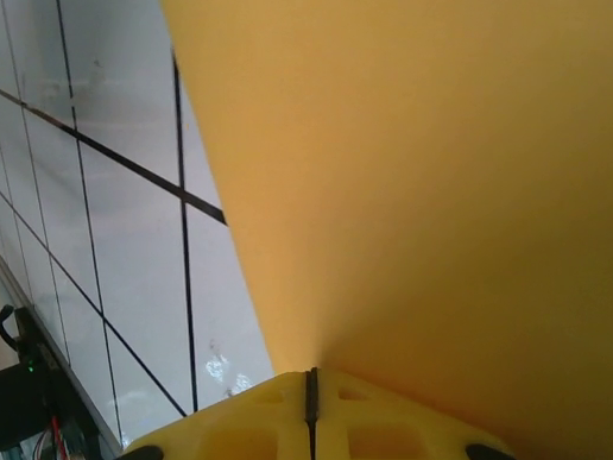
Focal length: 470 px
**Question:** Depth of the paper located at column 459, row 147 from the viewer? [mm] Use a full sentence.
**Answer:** From the viewpoint of this photo, the paper located at column 459, row 147 is 70 millimeters away.

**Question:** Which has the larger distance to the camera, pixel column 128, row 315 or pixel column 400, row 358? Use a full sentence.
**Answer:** Of pixel column 128, row 315 and pixel column 400, row 358, the camera is farther from pixel column 128, row 315.

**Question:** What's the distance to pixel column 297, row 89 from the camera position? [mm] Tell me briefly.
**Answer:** The camera depth at pixel column 297, row 89 is 92 millimeters.

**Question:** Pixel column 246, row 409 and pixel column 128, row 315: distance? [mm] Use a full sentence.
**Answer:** From pixel column 246, row 409 to pixel column 128, row 315 it is 164 millimeters.

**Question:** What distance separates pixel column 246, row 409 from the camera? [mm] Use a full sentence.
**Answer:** The range from the camera to pixel column 246, row 409 is 75 millimeters.

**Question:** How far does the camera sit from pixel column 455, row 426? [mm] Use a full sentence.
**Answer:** The distance between the lens and pixel column 455, row 426 is 68 millimeters.

